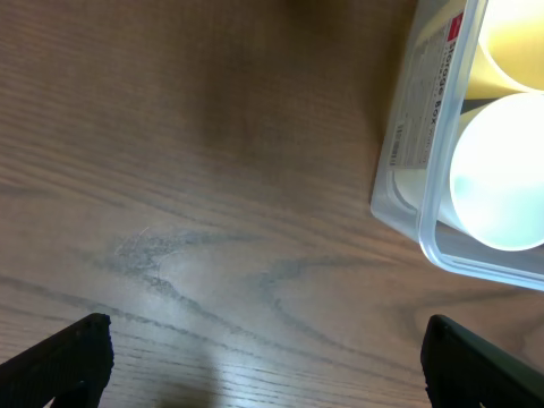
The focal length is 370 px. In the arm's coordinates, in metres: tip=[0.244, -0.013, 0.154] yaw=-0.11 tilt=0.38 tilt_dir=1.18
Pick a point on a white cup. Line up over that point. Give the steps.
White cup: at (519, 170)
Where the gripper would land: (235, 234)
Error right in the image ≈ 0.143 m
Error up in the image ≈ 0.046 m
Image right, in the arm's axes = (cos(yaw), sin(yaw)) = (cos(-0.11), sin(-0.11)) = (0.994, -0.110)
Image up, in the arm's axes = (-sin(yaw), cos(yaw)) = (0.110, 0.994)
Move = error right × image right + error up × image up = 0.143 × (0.994, -0.110) + 0.046 × (0.110, 0.994) = (0.147, 0.030) m
Goal = tip + move = (0.244, -0.013) + (0.147, 0.030) = (0.391, 0.017) m
Distance to move = √(0.147² + 0.030²) = 0.150 m
Lined up before moving (within 0.02 m)? 0.150 ≥ 0.02, so no
